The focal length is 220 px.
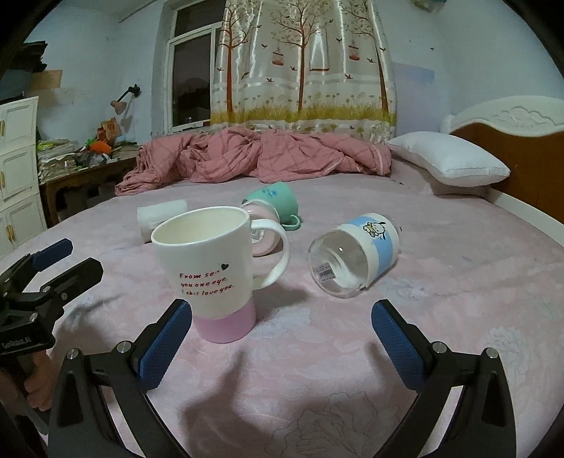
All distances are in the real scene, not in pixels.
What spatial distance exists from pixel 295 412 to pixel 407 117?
1.497 metres

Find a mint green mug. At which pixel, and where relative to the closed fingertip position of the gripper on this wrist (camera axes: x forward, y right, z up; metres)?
(277, 198), offset (0.280, -0.011, 0.112)

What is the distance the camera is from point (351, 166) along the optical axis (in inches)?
41.10

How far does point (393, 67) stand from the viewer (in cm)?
91.4

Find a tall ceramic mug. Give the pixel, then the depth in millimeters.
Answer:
(208, 271), 136 millimeters

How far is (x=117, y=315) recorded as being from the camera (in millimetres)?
180

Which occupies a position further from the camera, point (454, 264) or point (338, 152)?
point (338, 152)

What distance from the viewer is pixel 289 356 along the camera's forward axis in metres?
0.151

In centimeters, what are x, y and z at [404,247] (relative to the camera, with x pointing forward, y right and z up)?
(32.4, 20.4, -1.5)

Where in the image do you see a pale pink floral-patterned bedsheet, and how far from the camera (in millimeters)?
(317,369), 136 millimeters

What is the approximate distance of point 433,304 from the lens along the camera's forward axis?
0.184 meters

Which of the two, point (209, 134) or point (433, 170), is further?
point (209, 134)

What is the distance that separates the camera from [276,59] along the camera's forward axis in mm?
1011

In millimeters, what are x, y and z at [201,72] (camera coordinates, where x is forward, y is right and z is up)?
(1256, -639, 1316)

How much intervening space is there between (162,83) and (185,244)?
200.4 cm

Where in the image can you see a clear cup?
(354, 259)

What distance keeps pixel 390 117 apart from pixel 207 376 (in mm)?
1393

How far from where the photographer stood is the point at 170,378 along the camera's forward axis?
12.4 centimetres

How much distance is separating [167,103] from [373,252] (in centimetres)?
195.4

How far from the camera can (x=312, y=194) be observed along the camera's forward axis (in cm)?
67.9
